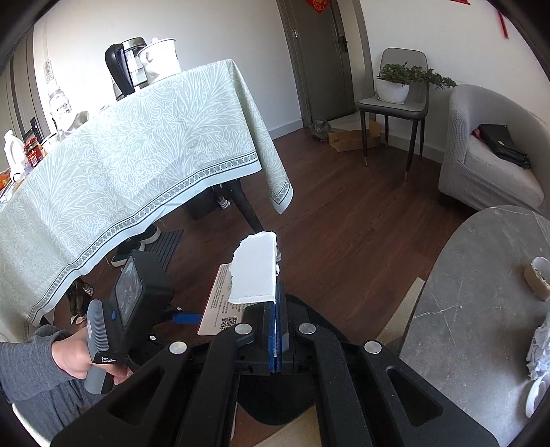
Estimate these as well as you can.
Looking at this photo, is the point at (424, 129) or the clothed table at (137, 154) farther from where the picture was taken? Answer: the point at (424, 129)
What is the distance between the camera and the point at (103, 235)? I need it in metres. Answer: 0.369 metres
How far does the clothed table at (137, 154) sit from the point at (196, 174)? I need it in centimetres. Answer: 14.9 centimetres
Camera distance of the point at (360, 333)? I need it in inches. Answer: 22.3 inches
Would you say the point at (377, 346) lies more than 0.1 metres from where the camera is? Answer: no
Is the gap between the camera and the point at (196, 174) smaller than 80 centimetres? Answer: yes
